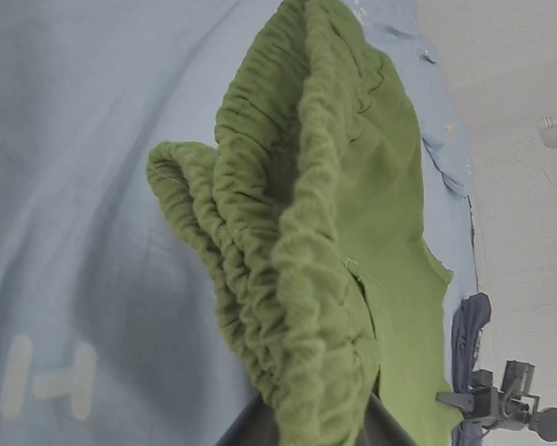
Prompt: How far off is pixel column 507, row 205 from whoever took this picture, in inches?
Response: The camera is 37.7 inches from pixel column 507, row 205.

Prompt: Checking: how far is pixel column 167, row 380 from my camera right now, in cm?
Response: Looks like 11.4 centimeters.

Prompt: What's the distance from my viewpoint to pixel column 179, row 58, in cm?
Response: Somewhere near 15.1 centimeters.

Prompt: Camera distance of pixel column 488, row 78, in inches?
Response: Around 53.5 inches.

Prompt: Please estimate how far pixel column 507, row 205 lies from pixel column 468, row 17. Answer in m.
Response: Looks like 0.955 meters.

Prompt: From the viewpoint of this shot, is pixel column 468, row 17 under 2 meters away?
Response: yes

